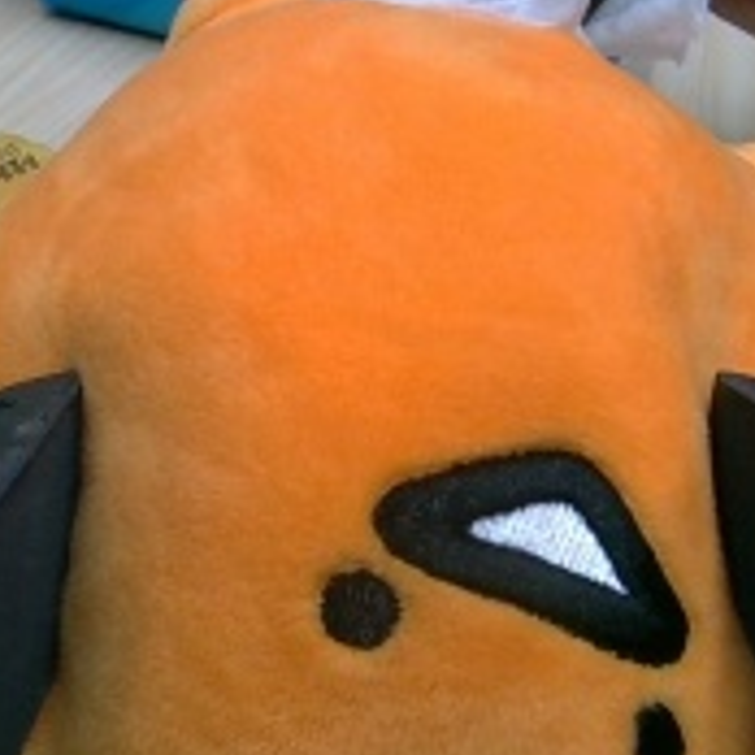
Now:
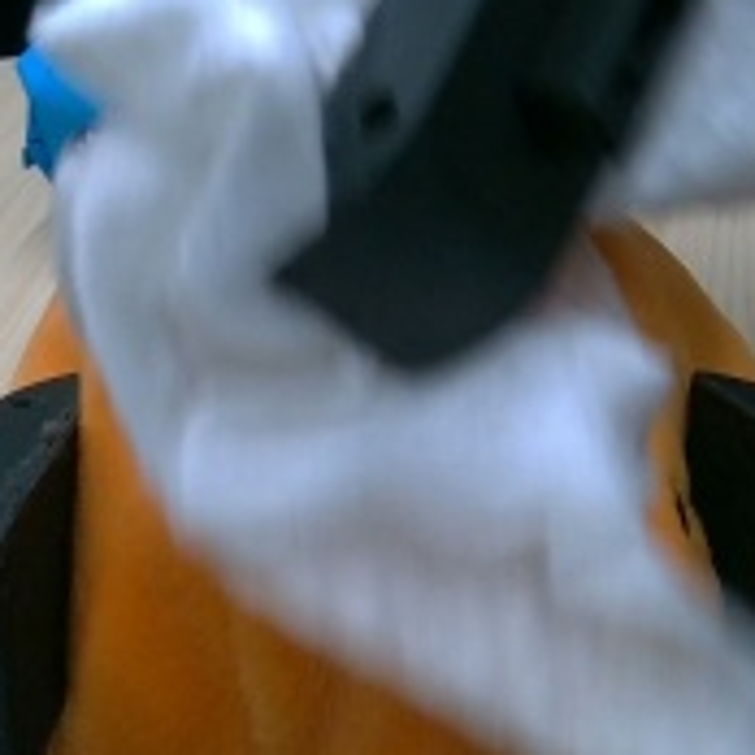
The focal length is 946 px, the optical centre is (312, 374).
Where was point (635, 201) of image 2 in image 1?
moved
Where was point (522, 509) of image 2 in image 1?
moved
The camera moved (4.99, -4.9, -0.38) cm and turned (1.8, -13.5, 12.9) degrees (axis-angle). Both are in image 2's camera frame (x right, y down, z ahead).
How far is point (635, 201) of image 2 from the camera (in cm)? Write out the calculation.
Match in image 1: it moved, so can't triangulate
Estimated depth ~ 6.8 cm
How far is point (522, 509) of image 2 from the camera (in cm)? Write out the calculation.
Match in image 1: it moved, so can't triangulate
Estimated depth ~ 7.3 cm
